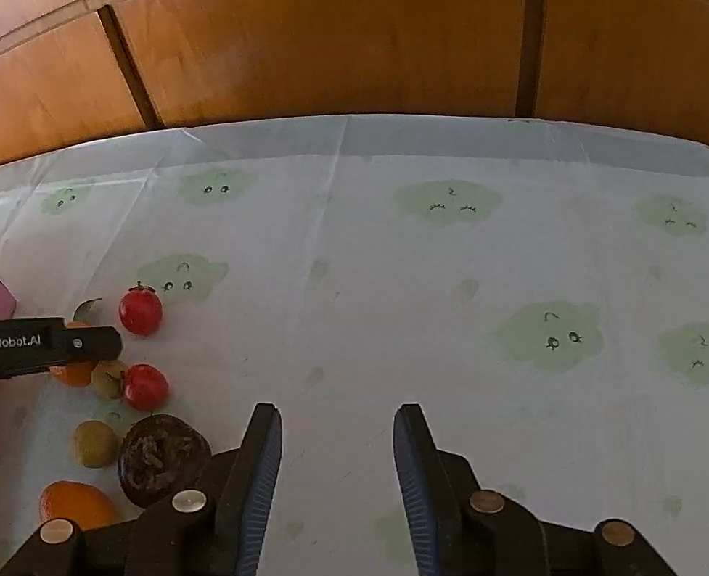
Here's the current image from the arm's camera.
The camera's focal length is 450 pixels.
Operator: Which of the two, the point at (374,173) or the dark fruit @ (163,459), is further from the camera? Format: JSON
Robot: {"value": "point at (374,173)"}
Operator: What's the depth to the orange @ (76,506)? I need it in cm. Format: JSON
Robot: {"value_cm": 16.0}
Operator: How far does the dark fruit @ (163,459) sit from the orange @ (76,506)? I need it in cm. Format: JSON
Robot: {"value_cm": 5.1}
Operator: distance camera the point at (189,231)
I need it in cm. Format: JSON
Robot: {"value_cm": 31.2}
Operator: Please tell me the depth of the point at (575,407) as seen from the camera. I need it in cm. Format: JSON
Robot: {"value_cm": 20.7}
